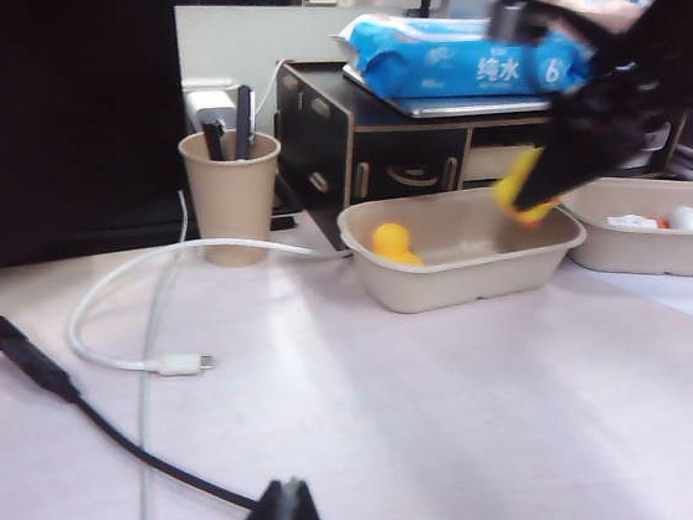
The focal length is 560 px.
pixel x=96, y=490 depth from viewpoint (centimetres) ... 27
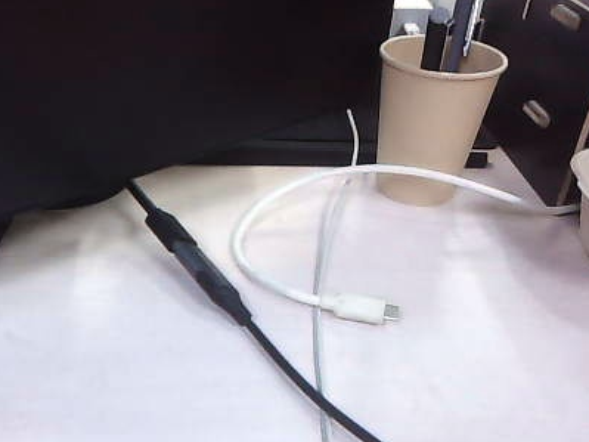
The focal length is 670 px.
pixel x=25, y=386 depth from viewpoint (centimetres) ... 28
